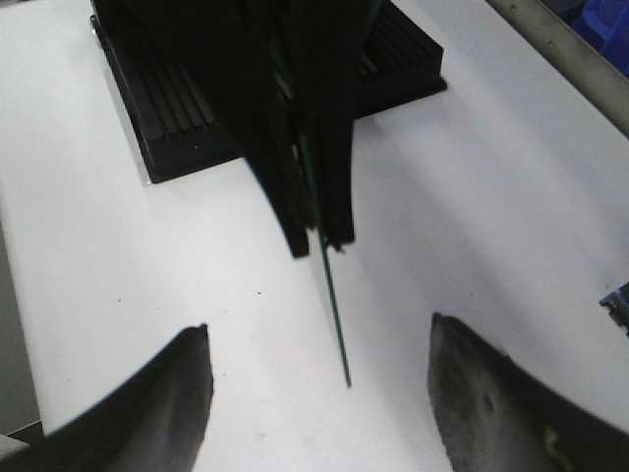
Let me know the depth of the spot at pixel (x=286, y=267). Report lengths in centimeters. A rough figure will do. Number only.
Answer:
34
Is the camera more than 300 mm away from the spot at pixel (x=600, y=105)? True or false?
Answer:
true
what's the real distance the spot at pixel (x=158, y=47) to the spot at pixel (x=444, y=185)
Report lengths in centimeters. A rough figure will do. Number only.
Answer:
26
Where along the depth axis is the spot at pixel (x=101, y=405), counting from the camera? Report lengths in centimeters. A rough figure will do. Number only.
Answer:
8
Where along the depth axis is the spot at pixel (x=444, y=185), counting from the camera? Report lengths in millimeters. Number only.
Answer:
386
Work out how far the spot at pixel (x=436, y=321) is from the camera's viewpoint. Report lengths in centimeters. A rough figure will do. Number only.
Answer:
11
